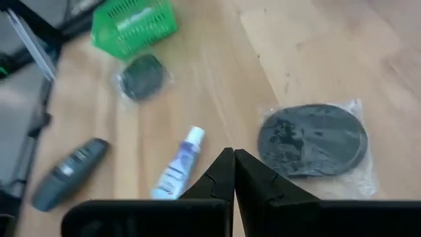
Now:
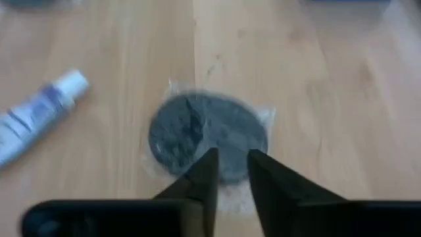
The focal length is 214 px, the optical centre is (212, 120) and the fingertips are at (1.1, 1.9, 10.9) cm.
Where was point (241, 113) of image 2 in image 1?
[329, 112]
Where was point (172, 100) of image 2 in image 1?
[265, 122]
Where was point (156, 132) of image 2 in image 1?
[264, 150]
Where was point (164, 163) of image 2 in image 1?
[280, 171]
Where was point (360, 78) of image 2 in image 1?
out of view
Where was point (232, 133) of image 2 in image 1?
[326, 132]
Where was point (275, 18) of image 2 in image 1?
[326, 17]
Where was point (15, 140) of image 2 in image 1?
[178, 183]
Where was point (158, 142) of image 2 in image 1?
[268, 157]
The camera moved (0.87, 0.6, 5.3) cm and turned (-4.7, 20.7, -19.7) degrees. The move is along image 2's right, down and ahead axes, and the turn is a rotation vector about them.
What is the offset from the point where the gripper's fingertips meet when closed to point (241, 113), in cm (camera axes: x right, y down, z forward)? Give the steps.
Match in image 1: (329, 112)
Lens distortion: small
With the camera's turn undone = (329, 112) rotated by (4.7, -20.7, 19.7) degrees = (242, 120)
Disparity in y = 120 - 113 = 7 px, too small to triangulate
Depth by eye: about 18.3 cm
Right of the camera = (x - centre x) * depth / focal length = (241 - 212) * 18.3 / 214 = 2.5 cm
Down from the camera = (y - centre y) * depth / focal length = (113 - 120) * 18.3 / 214 = -0.6 cm
From the fingertips = (right, down, depth) - fingertips = (2.5, -0.6, 18.3) - (1.1, 1.9, 10.9) = (1.4, -2.5, 7.4) cm
Between the fingers? no
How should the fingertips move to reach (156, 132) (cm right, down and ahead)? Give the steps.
Match in image 1: (264, 150)
Lens distortion: small
With the camera's turn undone = (264, 150) rotated by (4.7, -20.7, 19.7) degrees = (177, 134)
Disparity in x = 177 - 156 = 21 px
Pixels from centre = 177 - 212 = -35 px
Depth = (focal length * move right - pixels from centre * move ahead) / disparity = (214 * 0.87 - (-35) * 5.3) / 21 = (186.18 - (-185.5)) / 21 = 371.68 / 21 = 17.7 cm
Right of the camera = (x - centre x) * depth / focal length = (156 - 212) * 17.7 / 214 = -4.6 cm
Down from the camera = (y - centre y) * depth / focal length = (132 - 120) * 17.7 / 214 = 1.0 cm
From the fingertips = (right, down, depth) - fingertips = (-4.6, 1.0, 17.7) - (1.1, 1.9, 10.9) = (-5.7, -0.9, 6.8) cm
Between the fingers? no
